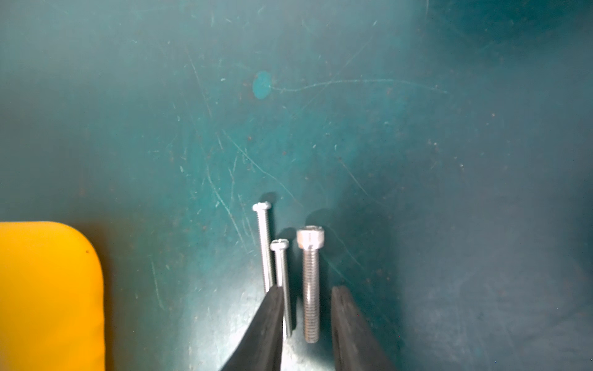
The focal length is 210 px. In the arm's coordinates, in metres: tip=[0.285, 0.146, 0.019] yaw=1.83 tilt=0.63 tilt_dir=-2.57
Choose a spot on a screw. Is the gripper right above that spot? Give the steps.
Screw: pixel (309, 235)
Where the gripper would land: (300, 299)
Gap right in the picture: about 0.005 m
Gap up in the picture: about 0.029 m
Picture right, in the arm's axes = (cos(yaw), sin(yaw)) = (cos(1.83), sin(1.83)) = (-0.256, 0.967)
Picture up, in the arm's axes = (-sin(yaw), cos(yaw)) = (-0.967, -0.256)
Move = gap right * picture right + gap up * picture up = 0.005 * (-0.256, 0.967) + 0.029 * (-0.967, -0.256) = (-0.029, -0.003) m
New position = tip + move = (0.285, 0.146) + (-0.029, -0.003) = (0.256, 0.143) m
Distance to move = sqrt((-0.029)^2 + (-0.003)^2) = 0.029 m
Lined up (within 0.02 m)? 0.029 >= 0.02, so no
